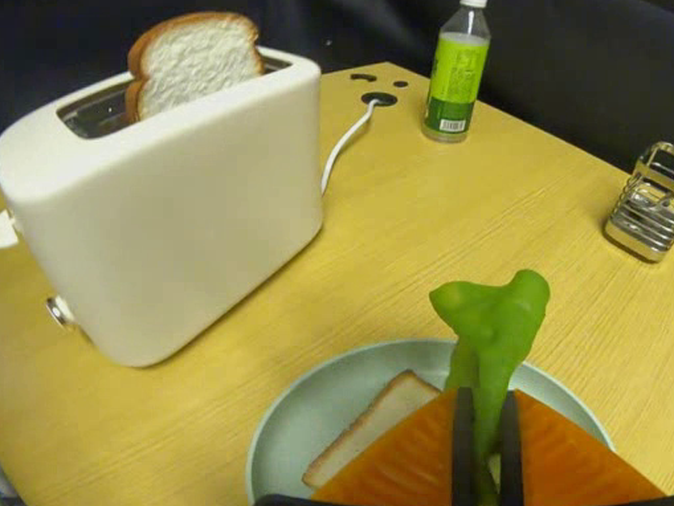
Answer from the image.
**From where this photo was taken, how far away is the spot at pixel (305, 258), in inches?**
13.8 in

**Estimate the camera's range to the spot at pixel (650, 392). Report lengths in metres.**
0.236 m

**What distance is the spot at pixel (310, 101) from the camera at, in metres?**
0.254 m

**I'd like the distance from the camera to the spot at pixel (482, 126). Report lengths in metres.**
0.554 m

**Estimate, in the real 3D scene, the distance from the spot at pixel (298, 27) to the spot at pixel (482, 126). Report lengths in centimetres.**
54.9 cm

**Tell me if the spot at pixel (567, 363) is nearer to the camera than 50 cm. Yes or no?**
Yes

